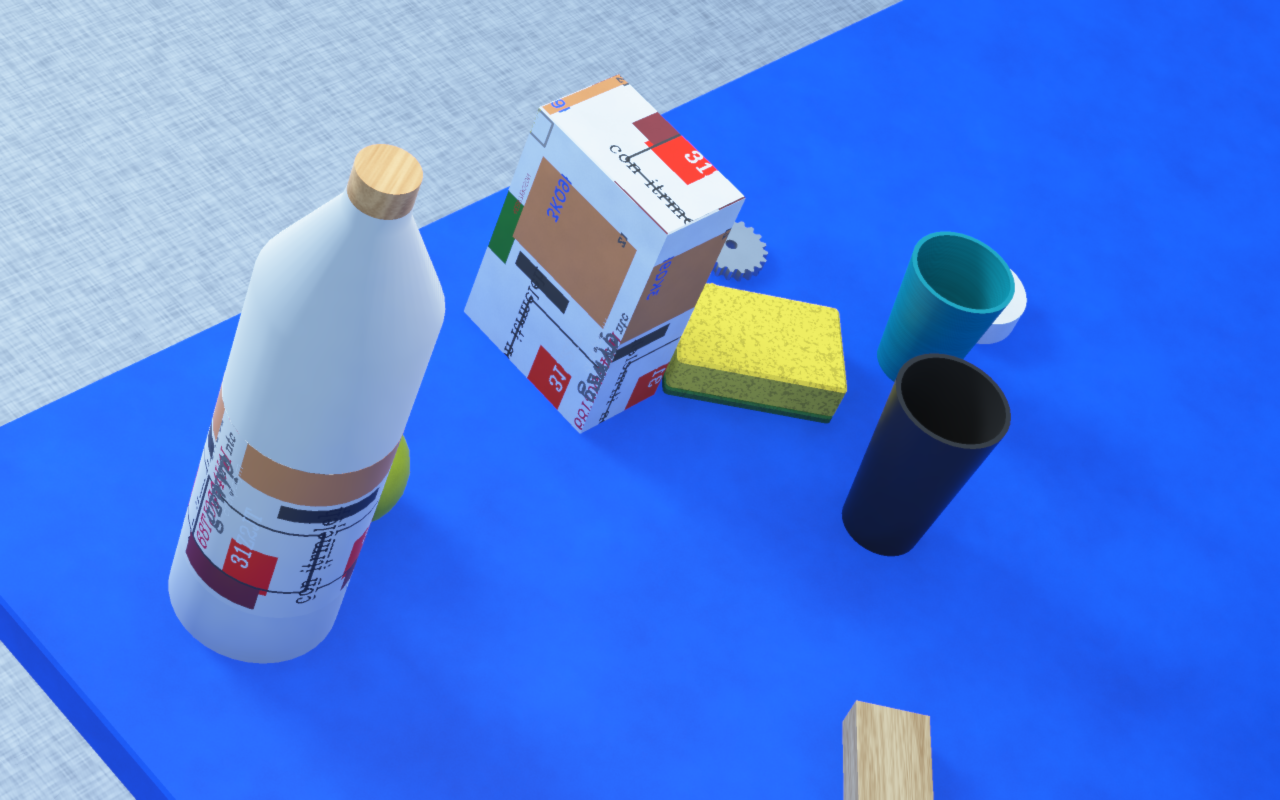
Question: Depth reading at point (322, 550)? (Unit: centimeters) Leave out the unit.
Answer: 123

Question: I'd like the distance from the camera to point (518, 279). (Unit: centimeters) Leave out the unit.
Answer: 144

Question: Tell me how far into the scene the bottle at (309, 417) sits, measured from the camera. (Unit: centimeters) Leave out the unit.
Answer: 115

